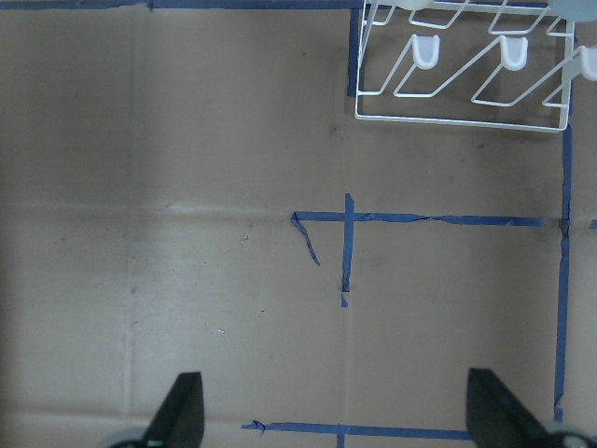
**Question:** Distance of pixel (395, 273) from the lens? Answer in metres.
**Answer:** about 0.487 metres

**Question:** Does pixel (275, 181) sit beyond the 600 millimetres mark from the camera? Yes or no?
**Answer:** no

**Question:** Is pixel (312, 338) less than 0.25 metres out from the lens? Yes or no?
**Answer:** no

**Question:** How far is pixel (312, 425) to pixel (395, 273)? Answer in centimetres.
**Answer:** about 19.5 centimetres

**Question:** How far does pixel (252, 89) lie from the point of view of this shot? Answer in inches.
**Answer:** about 19.4 inches

